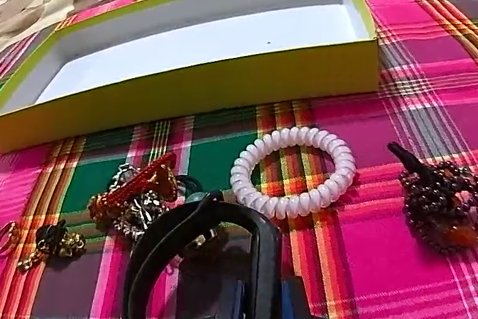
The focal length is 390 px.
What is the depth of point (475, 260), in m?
0.13
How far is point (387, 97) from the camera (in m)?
0.20
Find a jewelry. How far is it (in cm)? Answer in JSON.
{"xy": [290, 205], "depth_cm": 15.9}
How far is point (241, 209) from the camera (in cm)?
14.1
